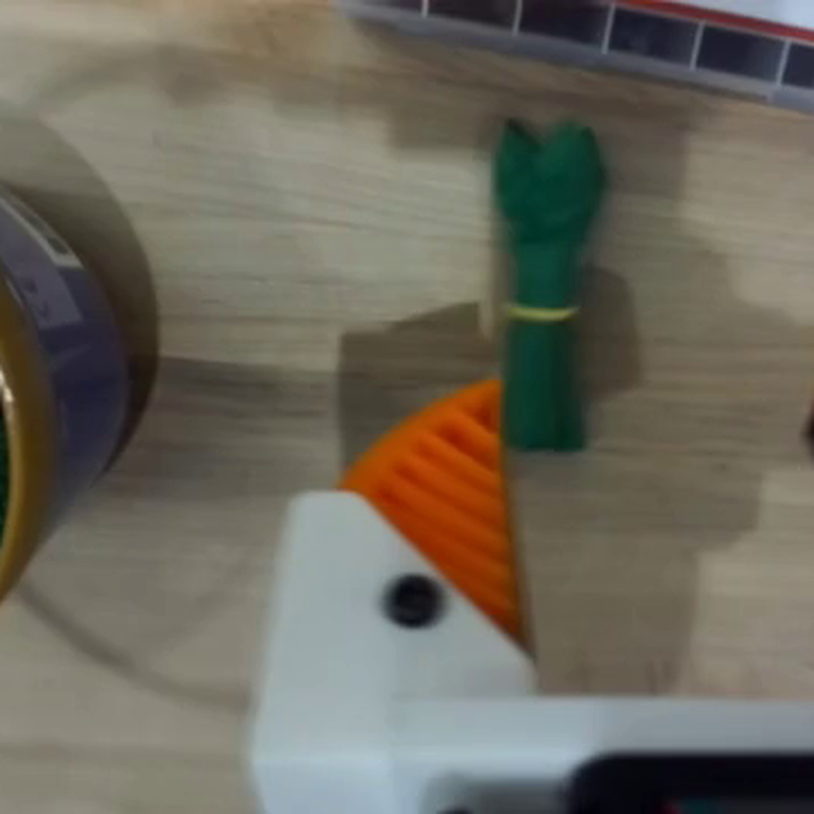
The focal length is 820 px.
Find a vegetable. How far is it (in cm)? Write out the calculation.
Pixel: (546, 281)
Edge pixels: (548, 132), (548, 451)
Size in the image = 451 - 132 = 319 px
Actual size ≈ 8.9 cm
Depth = focal length × actual size / size in the image = 820 × 8.9 / 319 = 22.9 cm
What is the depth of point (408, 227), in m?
0.239
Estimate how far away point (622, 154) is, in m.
0.239
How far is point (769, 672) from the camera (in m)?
0.269
